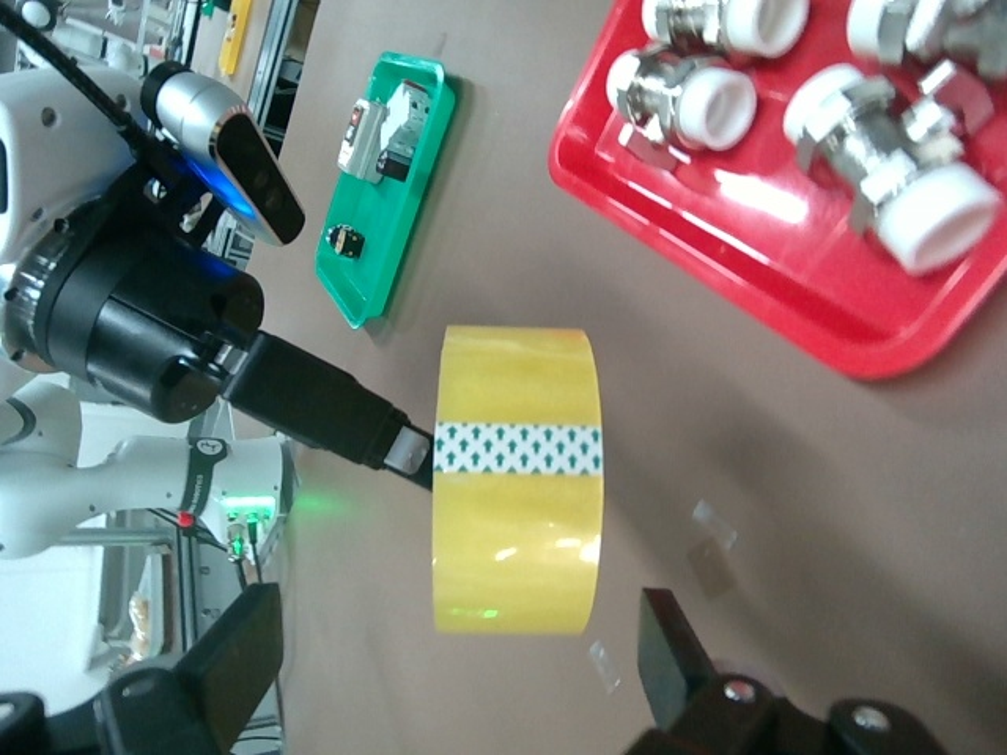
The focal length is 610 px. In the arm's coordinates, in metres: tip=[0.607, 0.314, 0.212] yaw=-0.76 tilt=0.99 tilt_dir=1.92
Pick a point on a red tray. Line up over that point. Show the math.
Red tray: pixel (735, 216)
Where the gripper would land: (516, 597)
Gap right in the image ≈ -0.032 m, ignoring height (the point only appears right of the landing spot because of the viewpoint)
Gap up in the image ≈ 0.203 m
Image right, in the arm's axes = (cos(yaw), sin(yaw)) = (cos(-0.76), sin(-0.76)) = (0.725, -0.689)
Image up, in the arm's axes = (-sin(yaw), cos(yaw)) = (0.689, 0.725)
Move = gap right * image right + gap up * image up = -0.032 * (0.725, -0.689) + 0.203 * (0.689, 0.725) = (0.117, 0.169) m
Target = tip + move = (0.607, 0.314) + (0.117, 0.169) = (0.724, 0.483) m
Length of the move = sqrt(0.117^2 + 0.169^2) = 0.206 m
Lined up before moving (within 0.02 m)? 0.206 >= 0.02, so no
